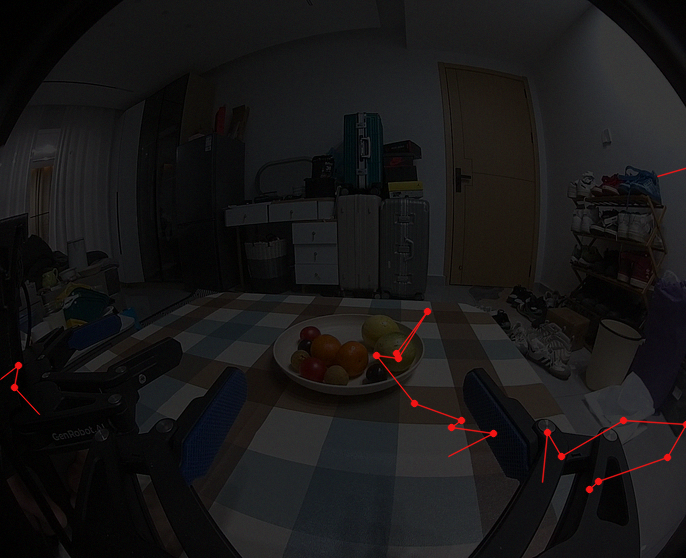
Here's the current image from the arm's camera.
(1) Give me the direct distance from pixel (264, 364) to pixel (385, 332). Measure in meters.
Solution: 0.17m
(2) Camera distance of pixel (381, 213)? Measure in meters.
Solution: 1.76m
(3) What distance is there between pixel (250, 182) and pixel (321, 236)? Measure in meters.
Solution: 1.09m
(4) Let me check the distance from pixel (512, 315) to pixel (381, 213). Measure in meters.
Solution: 1.14m
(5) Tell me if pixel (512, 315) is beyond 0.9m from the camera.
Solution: yes
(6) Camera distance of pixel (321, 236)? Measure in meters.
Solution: 1.86m
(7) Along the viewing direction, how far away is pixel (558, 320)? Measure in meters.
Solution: 1.11m
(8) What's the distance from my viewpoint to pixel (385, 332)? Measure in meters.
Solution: 0.34m
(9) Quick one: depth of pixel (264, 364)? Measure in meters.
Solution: 0.33m
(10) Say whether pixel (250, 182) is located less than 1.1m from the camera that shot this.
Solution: no
